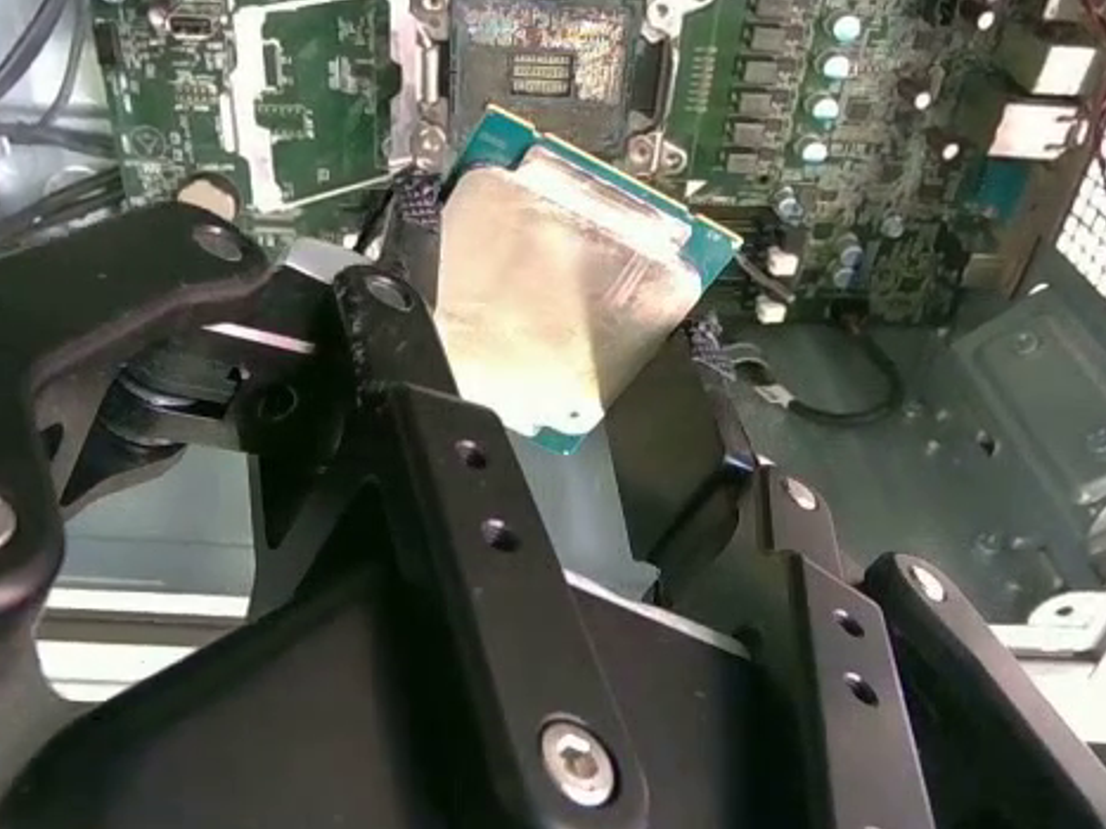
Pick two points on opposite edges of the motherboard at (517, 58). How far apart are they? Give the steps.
Real size ≈ 30.1 cm
Edge pixels: (100, 58), (1102, 58)
Apparent size = 1102 - 100 = 1002 px
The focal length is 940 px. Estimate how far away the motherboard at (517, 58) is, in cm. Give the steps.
Depth = focal length × real size / apparent size = 940 × 30.1 / 1002 = 28.2 cm
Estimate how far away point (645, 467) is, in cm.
14.2
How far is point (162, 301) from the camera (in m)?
0.09
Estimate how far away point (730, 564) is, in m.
0.11
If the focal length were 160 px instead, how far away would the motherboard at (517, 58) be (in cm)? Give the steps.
Depth = focal length × real size / apparent size = 160 × 30.1 / 1002 = 4.8 cm
